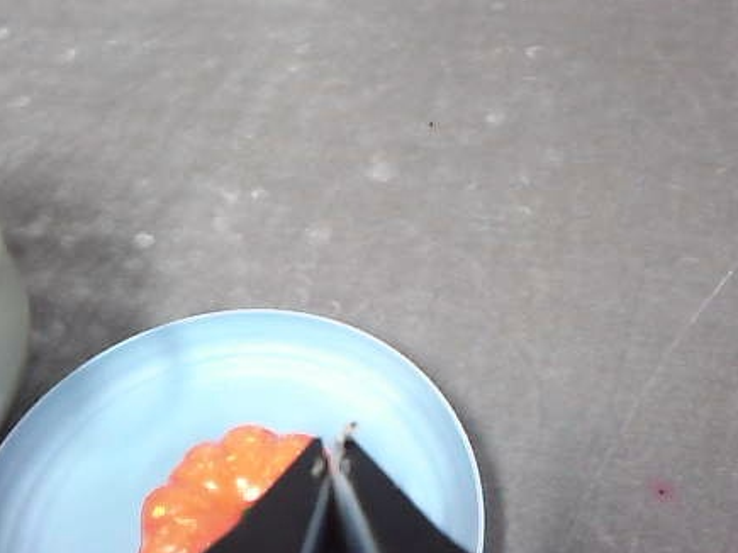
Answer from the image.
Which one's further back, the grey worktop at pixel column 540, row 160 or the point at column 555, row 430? The grey worktop at pixel column 540, row 160 is further away.
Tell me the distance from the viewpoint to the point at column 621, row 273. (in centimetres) It's 39.1 cm away.
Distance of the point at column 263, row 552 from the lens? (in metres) It's roughly 0.087 m from the lens.
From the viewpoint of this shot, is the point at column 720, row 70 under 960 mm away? Yes.
